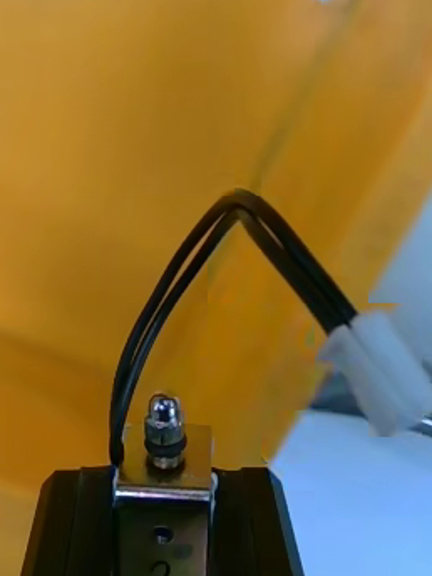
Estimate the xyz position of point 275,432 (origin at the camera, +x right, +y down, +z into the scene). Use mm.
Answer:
(17, 40, 198)

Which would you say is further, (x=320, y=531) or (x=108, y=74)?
(x=320, y=531)

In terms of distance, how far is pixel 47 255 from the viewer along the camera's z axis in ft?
0.762

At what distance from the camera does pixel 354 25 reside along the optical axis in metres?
0.205

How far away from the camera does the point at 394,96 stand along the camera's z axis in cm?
16.9

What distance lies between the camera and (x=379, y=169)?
166mm

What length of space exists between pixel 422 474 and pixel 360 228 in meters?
0.169

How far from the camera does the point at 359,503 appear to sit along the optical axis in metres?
0.305

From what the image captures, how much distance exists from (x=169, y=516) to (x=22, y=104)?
0.151 m

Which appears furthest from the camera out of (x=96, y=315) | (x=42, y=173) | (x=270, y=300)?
(x=96, y=315)

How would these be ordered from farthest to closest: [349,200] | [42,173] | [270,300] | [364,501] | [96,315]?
[364,501], [96,315], [42,173], [270,300], [349,200]

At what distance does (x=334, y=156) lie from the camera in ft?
0.624

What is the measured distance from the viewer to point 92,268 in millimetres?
237

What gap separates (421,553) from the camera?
0.325 metres

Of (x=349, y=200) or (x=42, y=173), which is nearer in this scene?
(x=349, y=200)

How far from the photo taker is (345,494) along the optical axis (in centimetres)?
30.2

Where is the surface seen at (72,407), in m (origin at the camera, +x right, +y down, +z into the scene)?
(-0.050, 0.041, 0.234)

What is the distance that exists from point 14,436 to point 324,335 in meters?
0.101

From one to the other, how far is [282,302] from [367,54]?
0.254 ft

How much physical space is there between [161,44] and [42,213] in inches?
2.80

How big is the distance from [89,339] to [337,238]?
11.4 centimetres

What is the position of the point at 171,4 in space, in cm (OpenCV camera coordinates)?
(-1.4, -9.0, 19.8)

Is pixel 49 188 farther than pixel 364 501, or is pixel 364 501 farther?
pixel 364 501
